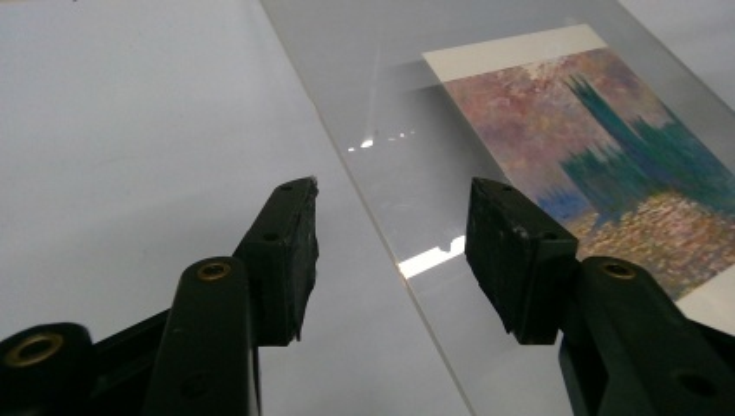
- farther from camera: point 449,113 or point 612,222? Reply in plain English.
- That's point 449,113.
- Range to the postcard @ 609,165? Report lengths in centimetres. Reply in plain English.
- Close to 19 centimeters.
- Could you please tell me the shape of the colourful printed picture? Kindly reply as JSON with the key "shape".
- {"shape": "rectangular"}
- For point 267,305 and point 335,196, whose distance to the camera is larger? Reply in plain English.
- Probably point 335,196.
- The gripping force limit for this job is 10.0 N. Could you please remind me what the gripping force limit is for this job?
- 10.0 N
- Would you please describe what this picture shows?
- A black two-fingered gripper is open above a pale surface, with a clear sheet and a colourful painting-like print of dark green trees on the right.
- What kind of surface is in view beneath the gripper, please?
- A plain, pale whitish-grey surface
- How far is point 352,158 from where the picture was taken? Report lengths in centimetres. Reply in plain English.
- Depth: 20 centimeters.
